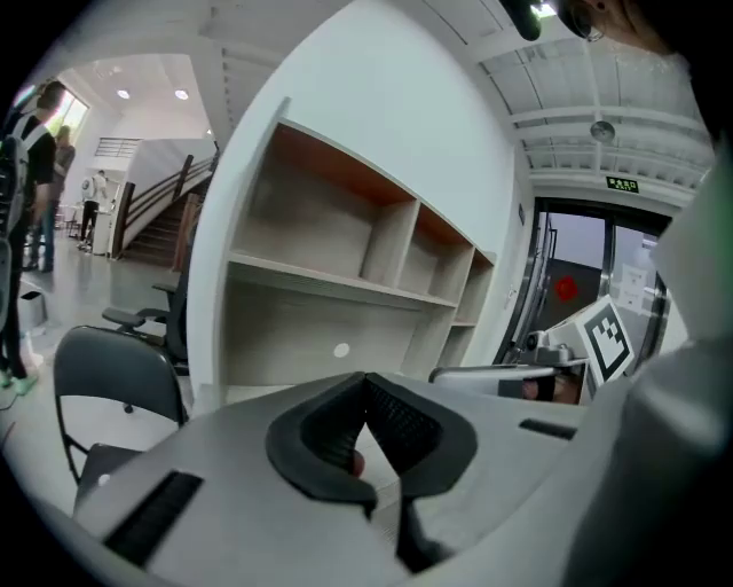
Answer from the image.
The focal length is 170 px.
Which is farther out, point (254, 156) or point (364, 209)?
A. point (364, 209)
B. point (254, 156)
A
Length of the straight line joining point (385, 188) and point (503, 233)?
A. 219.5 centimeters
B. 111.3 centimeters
B
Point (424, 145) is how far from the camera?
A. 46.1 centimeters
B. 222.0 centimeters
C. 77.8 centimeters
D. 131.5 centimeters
A
